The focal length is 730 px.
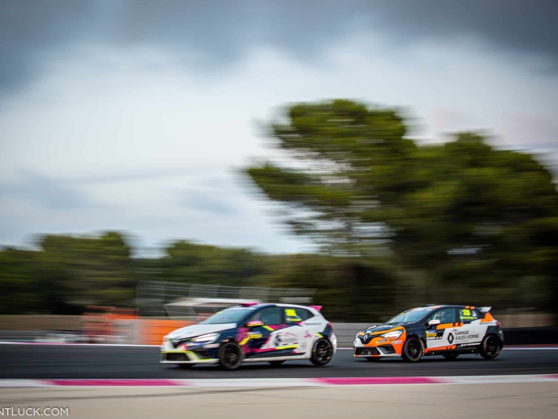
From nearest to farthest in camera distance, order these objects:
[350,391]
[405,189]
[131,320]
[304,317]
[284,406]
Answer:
1. [284,406]
2. [350,391]
3. [304,317]
4. [131,320]
5. [405,189]

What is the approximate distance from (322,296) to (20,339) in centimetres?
1477

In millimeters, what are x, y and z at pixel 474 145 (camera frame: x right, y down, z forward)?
(9912, -3225, 37077)

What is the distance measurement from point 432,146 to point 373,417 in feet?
97.2

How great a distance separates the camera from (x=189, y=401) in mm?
9185

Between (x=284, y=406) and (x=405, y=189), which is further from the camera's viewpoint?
(x=405, y=189)

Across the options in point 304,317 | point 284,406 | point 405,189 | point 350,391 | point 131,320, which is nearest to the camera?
point 284,406

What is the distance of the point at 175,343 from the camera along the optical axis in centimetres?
1401

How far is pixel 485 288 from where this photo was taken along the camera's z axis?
3662 cm

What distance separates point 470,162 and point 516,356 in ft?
58.3

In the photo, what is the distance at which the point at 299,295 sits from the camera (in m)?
33.0

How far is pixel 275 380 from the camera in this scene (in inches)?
486

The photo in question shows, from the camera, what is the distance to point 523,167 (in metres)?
37.9

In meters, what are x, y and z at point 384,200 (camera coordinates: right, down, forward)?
(4.98, -0.45, 34.56)

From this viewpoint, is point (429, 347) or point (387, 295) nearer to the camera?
point (429, 347)

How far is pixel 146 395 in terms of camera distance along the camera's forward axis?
9.62m

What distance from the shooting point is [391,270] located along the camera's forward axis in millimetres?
36317

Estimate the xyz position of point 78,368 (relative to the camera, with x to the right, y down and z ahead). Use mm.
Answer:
(-3901, 3078, 14062)

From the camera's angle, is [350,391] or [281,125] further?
[281,125]

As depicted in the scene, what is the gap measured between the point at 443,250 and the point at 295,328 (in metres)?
20.8

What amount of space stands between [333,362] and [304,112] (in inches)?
828

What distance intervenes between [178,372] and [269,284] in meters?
26.2

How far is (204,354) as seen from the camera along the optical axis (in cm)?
1385
